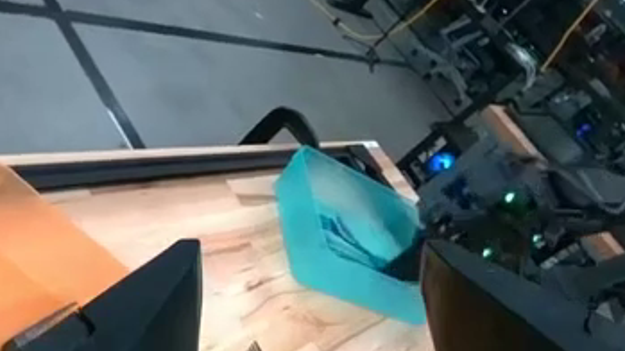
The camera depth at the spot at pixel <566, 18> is 4.18 meters.
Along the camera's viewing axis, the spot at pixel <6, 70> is 1.72 meters out.
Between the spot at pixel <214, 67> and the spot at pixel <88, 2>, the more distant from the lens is the spot at pixel <214, 67>.
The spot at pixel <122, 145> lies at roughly 1.88 meters from the camera.
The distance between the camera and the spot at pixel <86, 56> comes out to 2.05 meters.
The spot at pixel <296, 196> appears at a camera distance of 0.71 meters.
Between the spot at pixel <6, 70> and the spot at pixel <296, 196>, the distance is 1.42 meters.
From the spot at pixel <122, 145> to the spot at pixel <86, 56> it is 0.43 meters.
